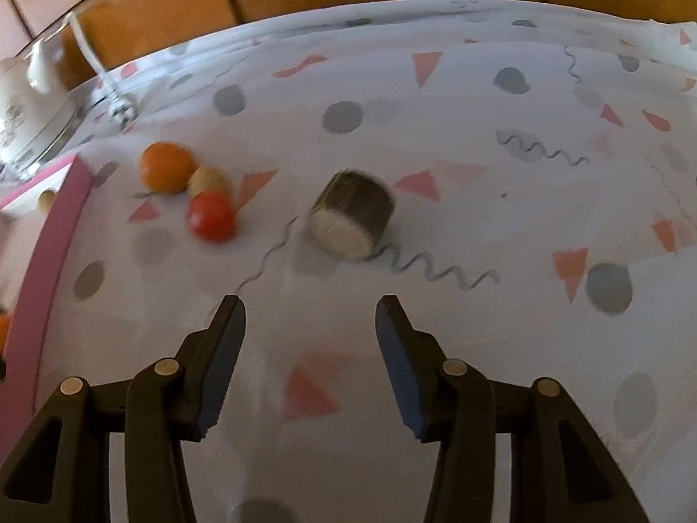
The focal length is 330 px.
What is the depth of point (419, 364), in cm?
7.6
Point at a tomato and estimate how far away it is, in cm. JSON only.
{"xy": [212, 217], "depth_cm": 17.4}
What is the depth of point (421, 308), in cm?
13.6
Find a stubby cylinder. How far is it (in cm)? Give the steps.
Position in the image: (352, 218)
Edge pixels: (316, 201), (386, 228)
Size in pixels = sqrt((386 - 316)^2 + (228 - 201)^2) = 75 px
Real size ≈ 3.4 cm
Depth = focal length * real size / size in pixels = 330 * 3.4 / 75 = 15.0 cm
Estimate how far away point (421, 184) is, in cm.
17.9
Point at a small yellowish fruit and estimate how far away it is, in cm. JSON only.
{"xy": [209, 182], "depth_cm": 19.5}
